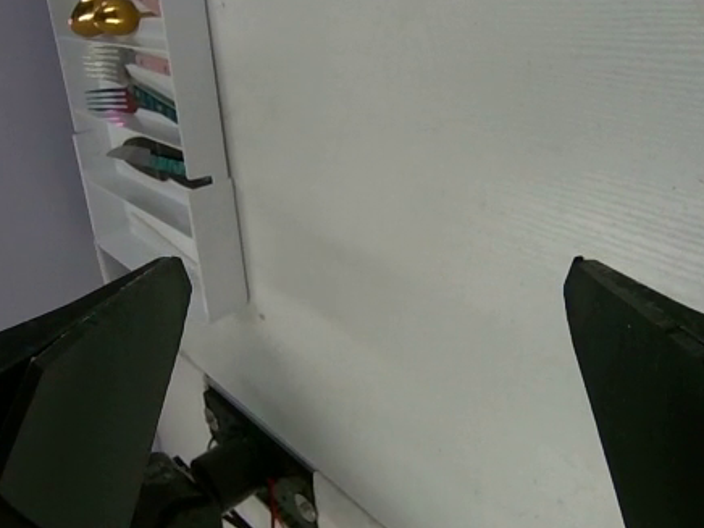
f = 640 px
**Question for the scene: gripper goes 23 inches ahead in its facing direction — is the tray @ x=212, y=121 still beyond it? Format: JSON**
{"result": false}

**Find the left/right offset of the tray @ x=212, y=121 relative to the tips of the gripper. In inches, please. Format: JSON Use signs: + is right.**
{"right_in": -5.3}

